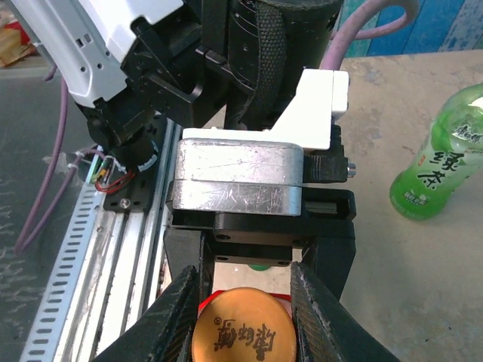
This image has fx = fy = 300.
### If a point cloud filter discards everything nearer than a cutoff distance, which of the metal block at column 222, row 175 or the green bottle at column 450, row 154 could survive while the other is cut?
the green bottle

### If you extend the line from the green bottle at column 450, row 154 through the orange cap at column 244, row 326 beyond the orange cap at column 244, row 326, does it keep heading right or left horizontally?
left

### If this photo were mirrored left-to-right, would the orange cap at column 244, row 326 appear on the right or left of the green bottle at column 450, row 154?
right

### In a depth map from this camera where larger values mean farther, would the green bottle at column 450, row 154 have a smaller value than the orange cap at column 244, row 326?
no

